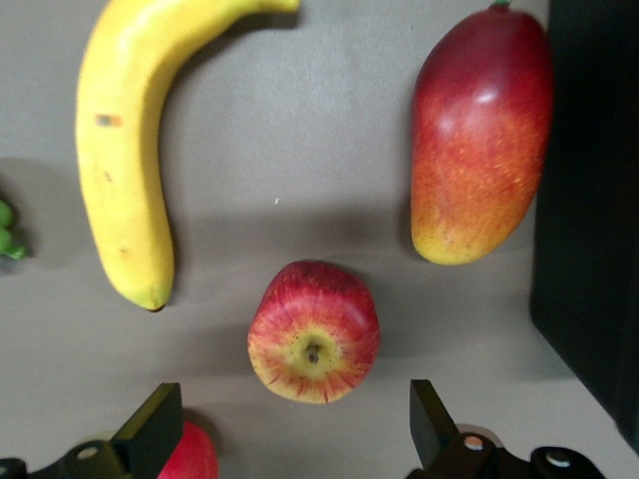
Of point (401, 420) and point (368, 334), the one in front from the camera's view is point (368, 334).
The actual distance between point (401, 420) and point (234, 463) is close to twelve centimetres.
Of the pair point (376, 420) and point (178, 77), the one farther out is point (376, 420).
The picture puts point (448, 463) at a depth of ten centimetres.
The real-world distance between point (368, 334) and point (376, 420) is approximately eleven centimetres.
